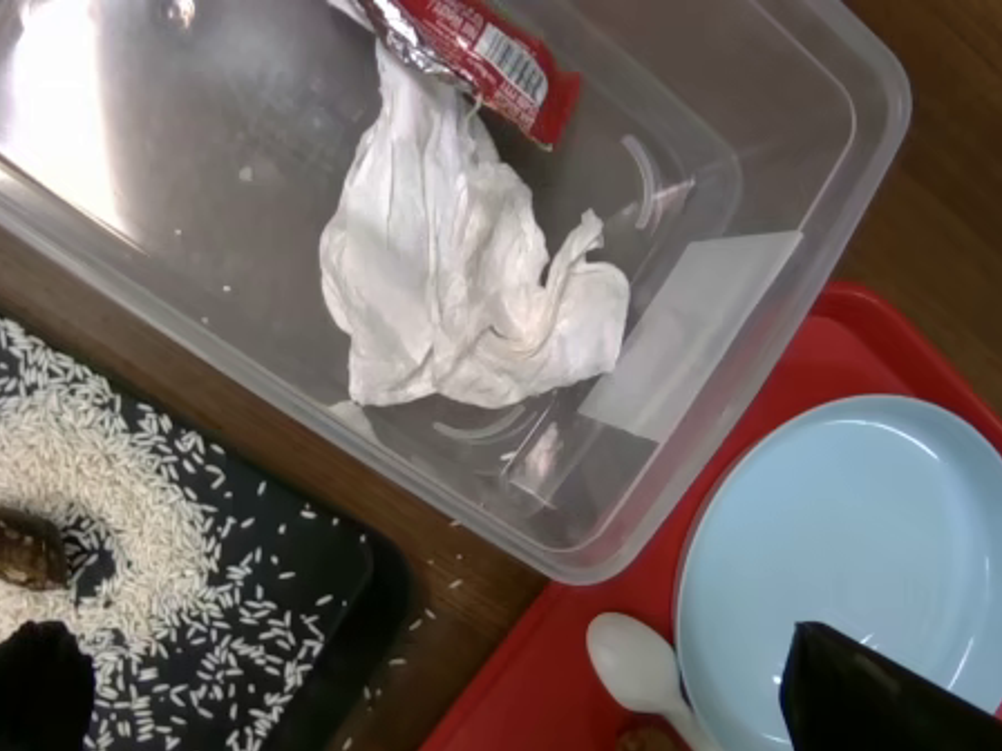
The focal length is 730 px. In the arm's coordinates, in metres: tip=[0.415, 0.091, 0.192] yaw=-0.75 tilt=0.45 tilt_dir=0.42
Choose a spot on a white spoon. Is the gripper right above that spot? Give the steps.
White spoon: at (631, 656)
Going straight down, the gripper lands at: (341, 465)
Error right in the image ≈ 0.126 m
Error up in the image ≈ -0.085 m
Image right, in the arm's axes = (cos(yaw), sin(yaw)) = (cos(-0.75), sin(-0.75)) = (0.732, -0.682)
Image up, in the arm's axes = (-sin(yaw), cos(yaw)) = (0.682, 0.732)
Move = error right × image right + error up × image up = 0.126 × (0.732, -0.682) + (-0.085) × (0.682, 0.732) = (0.034, -0.148) m
Goal = tip + move = (0.415, 0.091) + (0.034, -0.148) = (0.449, -0.057) m
Length of the move = √(0.034² + (-0.148)²) = 0.152 m
Lined up (within 0.02 m)? 0.152 ≥ 0.02, so no
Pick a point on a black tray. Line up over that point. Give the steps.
Black tray: at (350, 559)
Going straight down, the gripper lands at: (341, 465)
Error right in the image ≈ 0.004 m
Error up in the image ≈ -0.039 m
Image right, in the arm's axes = (cos(yaw), sin(yaw)) = (cos(-0.75), sin(-0.75)) = (0.732, -0.682)
Image up, in the arm's axes = (-sin(yaw), cos(yaw)) = (0.682, 0.732)
Move = error right × image right + error up × image up = 0.004 × (0.732, -0.682) + (-0.039) × (0.682, 0.732) = (-0.024, -0.031) m
Goal = tip + move = (0.415, 0.091) + (-0.024, -0.031) = (0.391, 0.060) m
Length of the move = √((-0.024)² + (-0.031)²) = 0.039 m
Lined up already (within 0.02 m)? 0.039 ≥ 0.02, so no
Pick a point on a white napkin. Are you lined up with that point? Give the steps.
White napkin: at (484, 336)
Going straight down, the gripper lands at: (341, 465)
Error right in the image ≈ 0.051 m
Error up in the image ≈ 0.052 m
Image right, in the arm's axes = (cos(yaw), sin(yaw)) = (cos(-0.75), sin(-0.75)) = (0.732, -0.682)
Image up, in the arm's axes = (-sin(yaw), cos(yaw)) = (0.682, 0.732)
Move = error right × image right + error up × image up = 0.051 × (0.732, -0.682) + 0.052 × (0.682, 0.732) = (0.073, 0.003) m
Goal = tip + move = (0.415, 0.091) + (0.073, 0.003) = (0.488, 0.094) m
Length of the move = √(0.073² + 0.003²) = 0.073 m
Lined up (within 0.02 m)? 0.073 ≥ 0.02, so no
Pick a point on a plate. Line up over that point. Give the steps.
Plate: at (866, 524)
Going straight down, the gripper lands at: (341, 465)
Error right in the image ≈ 0.244 m
Error up in the image ≈ -0.031 m
Image right, in the arm's axes = (cos(yaw), sin(yaw)) = (cos(-0.75), sin(-0.75)) = (0.732, -0.682)
Image up, in the arm's axes = (-sin(yaw), cos(yaw)) = (0.682, 0.732)
Move = error right × image right + error up × image up = 0.244 × (0.732, -0.682) + (-0.031) × (0.682, 0.732) = (0.157, -0.189) m
Goal = tip + move = (0.415, 0.091) + (0.157, -0.189) = (0.572, -0.098) m
Length of the move = √(0.157² + (-0.189)²) = 0.246 m
Lined up already (within 0.02 m)? 0.246 ≥ 0.02, so no
